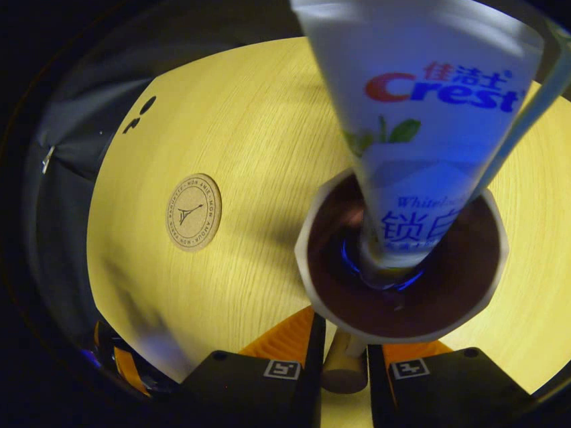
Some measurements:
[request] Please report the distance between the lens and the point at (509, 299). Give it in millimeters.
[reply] 94 mm
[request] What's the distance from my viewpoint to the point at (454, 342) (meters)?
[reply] 0.110 m
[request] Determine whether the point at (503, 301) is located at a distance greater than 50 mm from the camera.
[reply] yes
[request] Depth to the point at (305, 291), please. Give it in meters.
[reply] 0.167 m
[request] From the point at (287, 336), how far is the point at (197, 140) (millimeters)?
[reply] 254 mm
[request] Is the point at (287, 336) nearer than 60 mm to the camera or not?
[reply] no
